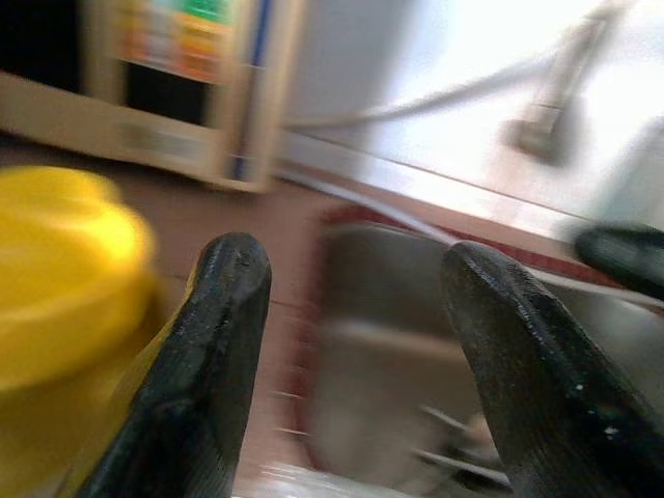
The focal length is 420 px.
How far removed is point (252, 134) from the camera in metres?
0.32

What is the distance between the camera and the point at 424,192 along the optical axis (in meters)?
0.52

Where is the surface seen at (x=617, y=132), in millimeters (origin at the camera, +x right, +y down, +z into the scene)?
(325, -134, 479)

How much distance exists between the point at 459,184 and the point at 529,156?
8.6cm

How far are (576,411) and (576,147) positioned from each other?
516 mm

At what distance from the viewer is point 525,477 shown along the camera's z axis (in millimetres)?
68

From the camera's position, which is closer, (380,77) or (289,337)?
(289,337)

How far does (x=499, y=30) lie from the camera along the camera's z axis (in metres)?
0.43

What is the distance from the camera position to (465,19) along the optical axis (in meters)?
0.43

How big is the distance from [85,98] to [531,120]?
17.30 inches

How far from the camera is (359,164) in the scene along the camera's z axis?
0.50m

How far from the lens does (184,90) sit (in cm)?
29.8

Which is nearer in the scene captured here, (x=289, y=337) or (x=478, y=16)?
(x=289, y=337)

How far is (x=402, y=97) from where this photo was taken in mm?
461

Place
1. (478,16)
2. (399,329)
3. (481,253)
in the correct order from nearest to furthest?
(481,253)
(478,16)
(399,329)

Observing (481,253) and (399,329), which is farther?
(399,329)

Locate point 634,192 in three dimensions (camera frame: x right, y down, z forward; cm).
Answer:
(32.8, -6.2, 45.6)

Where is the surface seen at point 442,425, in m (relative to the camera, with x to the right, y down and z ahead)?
(0.110, 0.182, 0.428)

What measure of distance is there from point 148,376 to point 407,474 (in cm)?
37.7

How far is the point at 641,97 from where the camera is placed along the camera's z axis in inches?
18.13

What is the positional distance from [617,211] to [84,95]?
20.88 inches

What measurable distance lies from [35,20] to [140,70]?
6.8cm

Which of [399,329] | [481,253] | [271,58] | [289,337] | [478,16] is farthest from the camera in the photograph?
[399,329]
